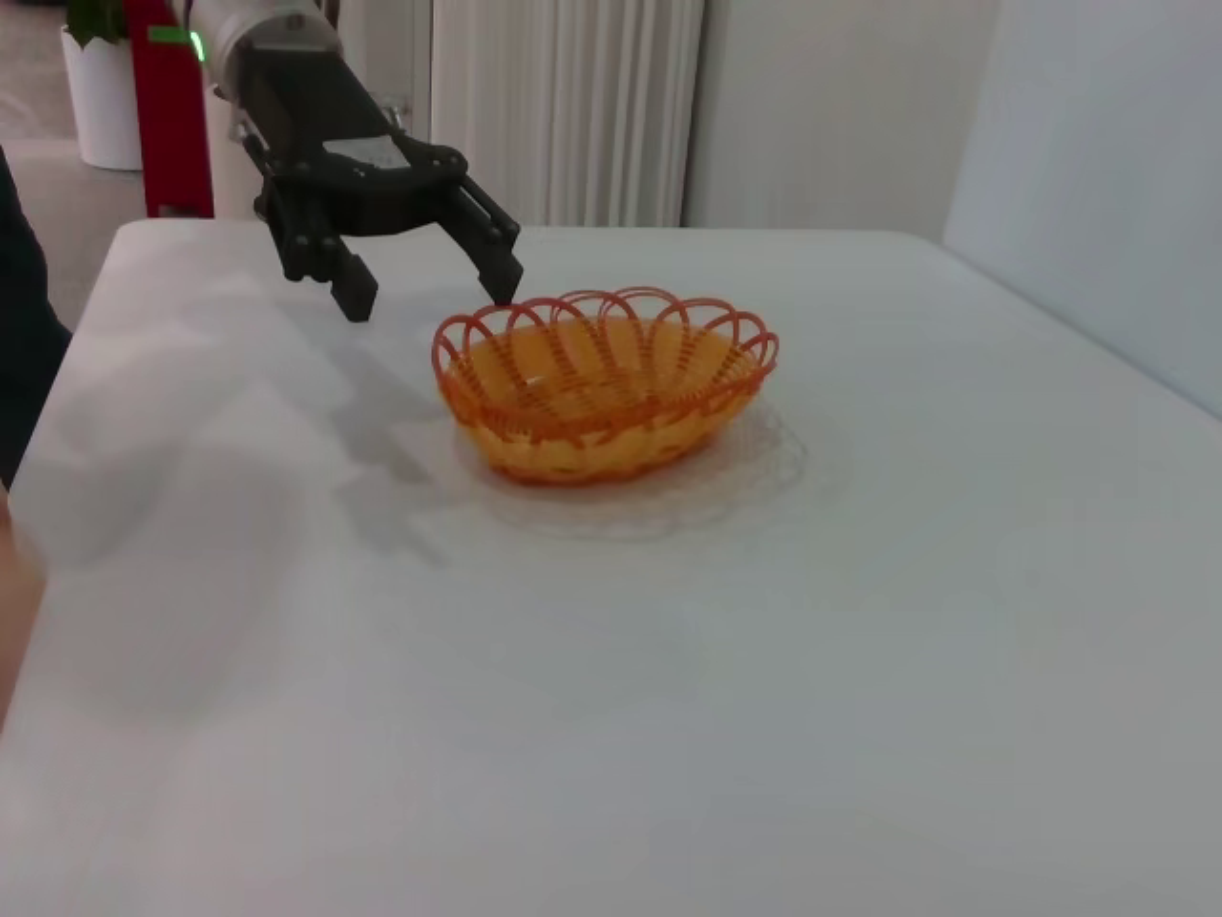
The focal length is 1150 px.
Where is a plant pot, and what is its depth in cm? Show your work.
Pixel: (100, 71)
Edge pixels: (95, 38), (114, 169)
Size in the image = √((114 − 95)² + (169 − 38)²) = 132 px
Physical size ≈ 36.9 cm
Distance = focal length × physical size / size in the image = 1150 × 36.9 / 132 = 321.5 cm
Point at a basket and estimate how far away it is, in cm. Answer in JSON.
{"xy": [587, 386], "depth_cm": 58.7}
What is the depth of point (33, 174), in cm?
340.0
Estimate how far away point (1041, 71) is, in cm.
79.7
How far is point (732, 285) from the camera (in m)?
0.782
